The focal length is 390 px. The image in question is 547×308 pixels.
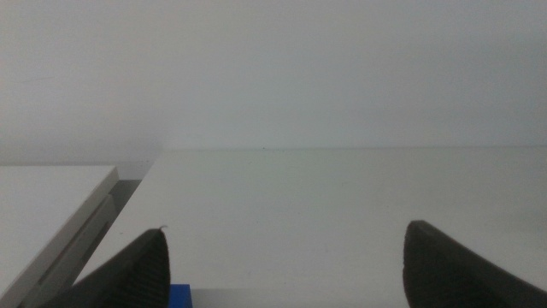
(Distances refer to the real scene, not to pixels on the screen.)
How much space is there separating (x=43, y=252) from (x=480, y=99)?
0.63m

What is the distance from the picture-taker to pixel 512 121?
615mm

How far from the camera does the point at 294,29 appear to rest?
564 mm

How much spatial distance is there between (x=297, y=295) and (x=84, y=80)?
47.2cm

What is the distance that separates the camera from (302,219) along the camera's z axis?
46.8cm

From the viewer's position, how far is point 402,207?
0.49 m

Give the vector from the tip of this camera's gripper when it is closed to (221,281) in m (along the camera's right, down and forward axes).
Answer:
(-0.054, 0.093, 0.261)

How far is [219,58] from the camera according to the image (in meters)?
0.59

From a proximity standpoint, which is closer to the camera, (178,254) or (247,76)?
(178,254)

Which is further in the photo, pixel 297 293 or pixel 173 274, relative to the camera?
pixel 173 274

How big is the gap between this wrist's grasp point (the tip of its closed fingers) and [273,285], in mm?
271

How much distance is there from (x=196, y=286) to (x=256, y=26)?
36.9 centimetres

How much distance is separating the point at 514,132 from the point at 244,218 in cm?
46.2

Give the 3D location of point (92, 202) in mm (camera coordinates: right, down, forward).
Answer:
(-246, 65, 530)

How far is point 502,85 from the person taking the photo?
590 mm

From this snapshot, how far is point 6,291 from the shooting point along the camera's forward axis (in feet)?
1.19

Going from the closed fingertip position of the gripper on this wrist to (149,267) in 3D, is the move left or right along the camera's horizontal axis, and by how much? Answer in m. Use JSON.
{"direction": "left", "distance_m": 0.036}

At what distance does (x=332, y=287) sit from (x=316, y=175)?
8.45 inches

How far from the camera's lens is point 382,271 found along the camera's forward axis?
1.271 ft

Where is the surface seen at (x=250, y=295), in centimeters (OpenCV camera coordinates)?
(-2.1, 13.2, 36.3)

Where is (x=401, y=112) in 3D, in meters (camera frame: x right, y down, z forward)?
(0.203, -0.066, 0.614)

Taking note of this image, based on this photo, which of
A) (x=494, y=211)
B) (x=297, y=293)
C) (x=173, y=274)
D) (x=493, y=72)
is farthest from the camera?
(x=493, y=72)

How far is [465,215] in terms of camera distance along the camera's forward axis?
0.47m

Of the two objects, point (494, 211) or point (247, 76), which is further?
point (247, 76)

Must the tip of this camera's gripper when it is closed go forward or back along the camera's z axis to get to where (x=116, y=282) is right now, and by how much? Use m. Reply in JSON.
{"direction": "back", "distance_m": 0.034}

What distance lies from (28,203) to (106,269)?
50.7cm

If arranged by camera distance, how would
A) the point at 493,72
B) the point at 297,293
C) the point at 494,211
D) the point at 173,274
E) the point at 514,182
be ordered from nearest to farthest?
the point at 297,293 → the point at 173,274 → the point at 494,211 → the point at 514,182 → the point at 493,72
